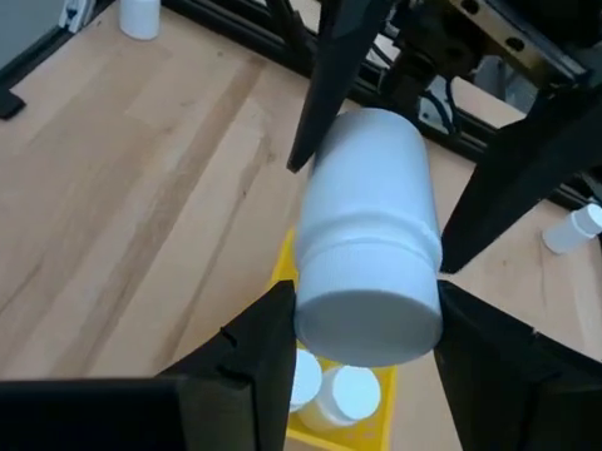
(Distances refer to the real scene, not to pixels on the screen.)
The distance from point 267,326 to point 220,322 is 27.2 centimeters.
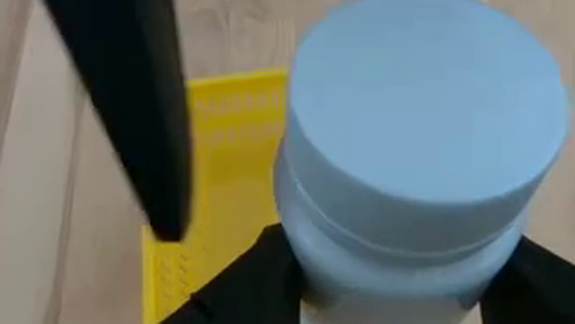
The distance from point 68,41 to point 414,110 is 4.0 centimeters.
